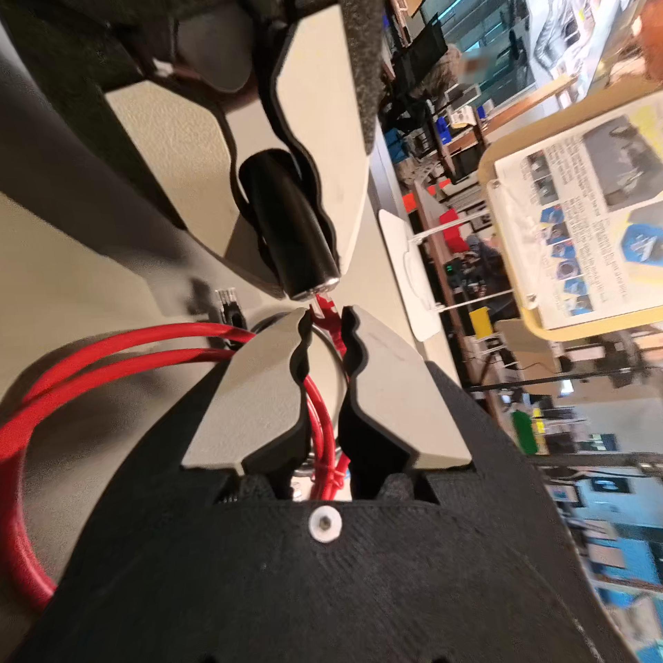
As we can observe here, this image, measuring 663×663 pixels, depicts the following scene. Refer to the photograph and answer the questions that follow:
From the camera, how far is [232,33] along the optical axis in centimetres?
9.0

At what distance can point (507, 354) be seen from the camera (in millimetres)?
1949

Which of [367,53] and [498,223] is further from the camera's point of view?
[498,223]

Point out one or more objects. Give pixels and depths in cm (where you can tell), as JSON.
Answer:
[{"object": "red ethernet cord", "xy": [107, 353]}, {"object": "loose black-booted plug", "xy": [228, 305], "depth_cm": 16.3}]

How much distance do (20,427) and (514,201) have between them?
1.894ft

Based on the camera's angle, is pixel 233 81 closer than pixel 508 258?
Yes

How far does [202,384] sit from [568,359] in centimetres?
315.3

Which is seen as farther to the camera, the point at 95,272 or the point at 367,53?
the point at 95,272

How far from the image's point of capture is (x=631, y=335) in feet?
4.08

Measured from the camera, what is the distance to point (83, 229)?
0.13 meters

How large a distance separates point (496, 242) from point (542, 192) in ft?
11.64

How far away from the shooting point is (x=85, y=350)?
0.322 feet

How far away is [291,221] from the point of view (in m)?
0.10

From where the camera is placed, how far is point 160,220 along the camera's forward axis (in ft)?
0.52

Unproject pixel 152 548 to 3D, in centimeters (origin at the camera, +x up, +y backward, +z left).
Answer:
(-3.6, -4.7, 3.0)

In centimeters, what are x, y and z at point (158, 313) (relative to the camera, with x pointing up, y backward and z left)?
(1.0, -14.4, 9.0)

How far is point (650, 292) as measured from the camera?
1.265 feet

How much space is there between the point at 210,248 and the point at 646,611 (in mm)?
3221
